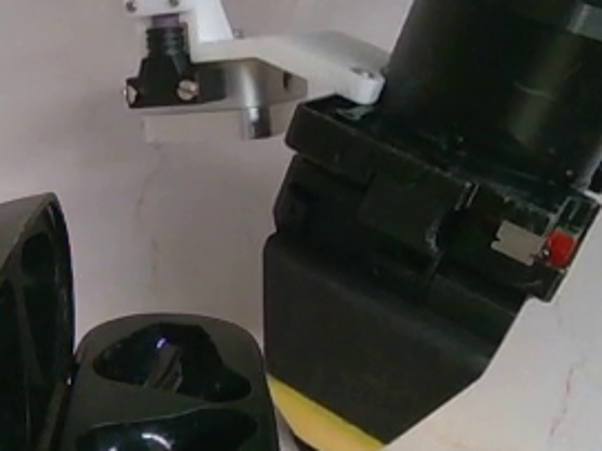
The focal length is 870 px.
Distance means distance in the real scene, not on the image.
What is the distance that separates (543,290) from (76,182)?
0.174 metres

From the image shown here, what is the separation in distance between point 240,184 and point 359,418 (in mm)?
140

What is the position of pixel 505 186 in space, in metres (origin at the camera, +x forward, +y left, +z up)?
(0.196, -0.043, 0.008)

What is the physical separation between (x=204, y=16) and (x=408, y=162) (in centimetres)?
7.4

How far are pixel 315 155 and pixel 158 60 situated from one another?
0.062 m

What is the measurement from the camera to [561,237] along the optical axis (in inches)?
7.87

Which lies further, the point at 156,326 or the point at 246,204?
the point at 246,204

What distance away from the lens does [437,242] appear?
19.7 centimetres

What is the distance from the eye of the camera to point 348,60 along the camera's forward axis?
0.739 ft

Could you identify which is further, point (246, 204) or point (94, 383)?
point (246, 204)

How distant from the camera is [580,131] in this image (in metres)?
0.205

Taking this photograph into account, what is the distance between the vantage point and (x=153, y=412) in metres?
0.079

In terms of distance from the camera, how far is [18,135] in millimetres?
316

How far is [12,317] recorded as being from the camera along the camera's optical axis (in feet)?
0.234

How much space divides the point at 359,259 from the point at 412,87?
1.67 inches

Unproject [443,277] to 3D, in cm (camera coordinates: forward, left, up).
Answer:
(20.6, -3.2, -1.2)

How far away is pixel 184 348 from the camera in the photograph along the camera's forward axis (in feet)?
0.315

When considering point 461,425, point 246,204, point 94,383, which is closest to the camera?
point 94,383

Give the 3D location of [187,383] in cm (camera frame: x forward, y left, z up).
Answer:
(9.4, 1.2, -1.7)

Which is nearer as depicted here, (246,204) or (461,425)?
(461,425)

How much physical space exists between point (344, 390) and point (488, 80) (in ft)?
0.266

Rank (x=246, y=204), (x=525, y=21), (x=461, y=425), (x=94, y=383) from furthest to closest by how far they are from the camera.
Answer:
(x=246, y=204)
(x=461, y=425)
(x=525, y=21)
(x=94, y=383)

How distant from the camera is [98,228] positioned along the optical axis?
0.978ft
